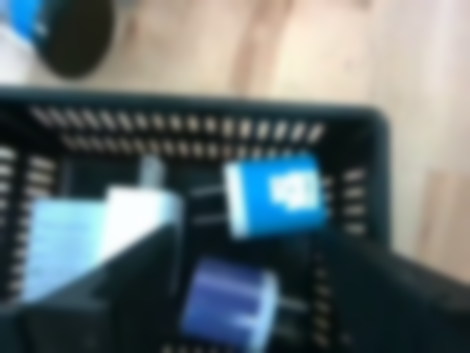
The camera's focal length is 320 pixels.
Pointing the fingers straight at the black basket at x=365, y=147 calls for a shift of 4 cm right and 3 cm up.
